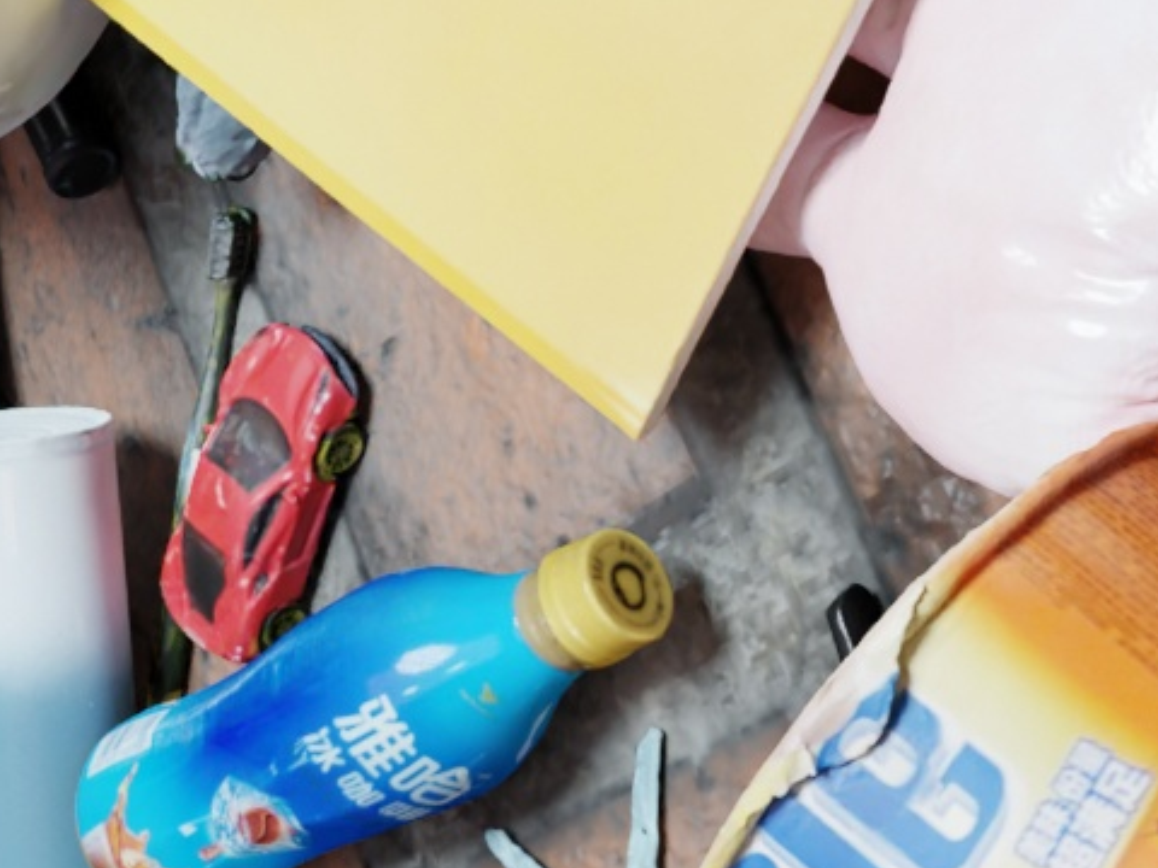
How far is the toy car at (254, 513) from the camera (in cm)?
66.5
